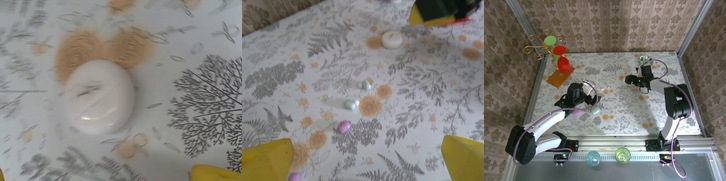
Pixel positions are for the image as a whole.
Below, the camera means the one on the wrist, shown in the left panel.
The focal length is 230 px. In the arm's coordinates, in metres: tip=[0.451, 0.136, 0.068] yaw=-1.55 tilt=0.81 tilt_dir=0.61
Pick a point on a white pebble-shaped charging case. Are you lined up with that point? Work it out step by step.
White pebble-shaped charging case: at (100, 96)
Spot straight below the gripper: (141, 164)
Gap right in the image ≈ -0.016 m
Gap up in the image ≈ 0.041 m
Image right, in the arm's axes = (cos(yaw), sin(yaw)) = (cos(-1.55), sin(-1.55)) = (0.021, -1.000)
Image up, in the arm's axes = (-sin(yaw), cos(yaw)) = (1.000, 0.021)
Move = gap right × image right + gap up × image up = -0.016 × (0.021, -1.000) + 0.041 × (1.000, 0.021) = (0.041, 0.017) m
Target = tip + move = (0.451, 0.136) + (0.041, 0.017) = (0.492, 0.153) m
Distance to move = √(0.041² + 0.017²) = 0.044 m
Lined up (within 0.02 m)? 0.044 ≥ 0.02, so no
